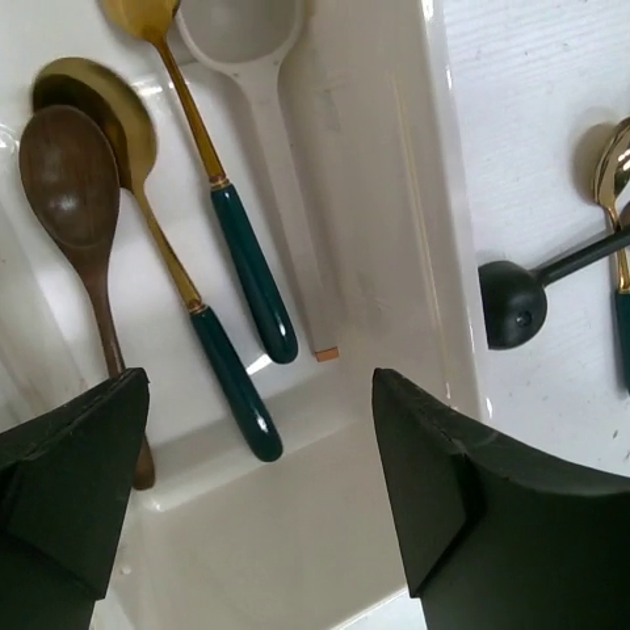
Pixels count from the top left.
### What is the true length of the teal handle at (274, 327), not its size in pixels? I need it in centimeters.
roughly 8.1 cm

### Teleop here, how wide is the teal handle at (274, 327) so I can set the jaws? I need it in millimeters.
roughly 13 mm

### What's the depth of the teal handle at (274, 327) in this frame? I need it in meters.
roughly 0.223 m

